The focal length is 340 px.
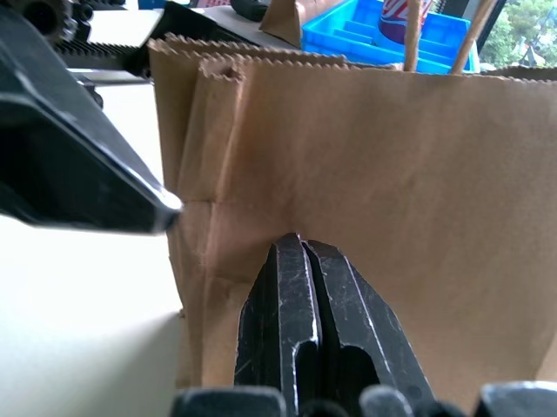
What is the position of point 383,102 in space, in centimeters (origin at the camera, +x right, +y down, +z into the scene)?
(2.9, -2.8, 8.9)

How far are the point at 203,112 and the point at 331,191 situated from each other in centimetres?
4.0

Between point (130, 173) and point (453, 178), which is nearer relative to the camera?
point (130, 173)

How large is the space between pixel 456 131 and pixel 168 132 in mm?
78

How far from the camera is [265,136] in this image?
0.293 feet

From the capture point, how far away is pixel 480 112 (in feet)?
0.30

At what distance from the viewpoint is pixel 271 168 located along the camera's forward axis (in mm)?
92

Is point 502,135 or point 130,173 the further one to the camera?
point 502,135

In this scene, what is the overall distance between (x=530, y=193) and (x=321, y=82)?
0.07m

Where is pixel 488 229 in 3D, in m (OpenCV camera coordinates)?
(0.065, 0.006, 0.103)

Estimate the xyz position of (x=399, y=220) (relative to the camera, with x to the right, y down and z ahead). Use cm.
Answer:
(3.7, 0.3, 10.0)

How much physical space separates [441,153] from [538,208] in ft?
0.12

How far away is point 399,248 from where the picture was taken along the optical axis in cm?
10.3

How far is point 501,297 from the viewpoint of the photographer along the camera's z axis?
0.11 m

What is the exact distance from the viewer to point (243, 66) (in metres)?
0.08

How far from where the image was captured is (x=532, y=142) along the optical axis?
0.316 ft

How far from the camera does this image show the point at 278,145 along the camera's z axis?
90 mm

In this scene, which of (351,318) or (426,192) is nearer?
(351,318)

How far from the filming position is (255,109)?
0.09m

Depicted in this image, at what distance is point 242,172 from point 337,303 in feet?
0.14
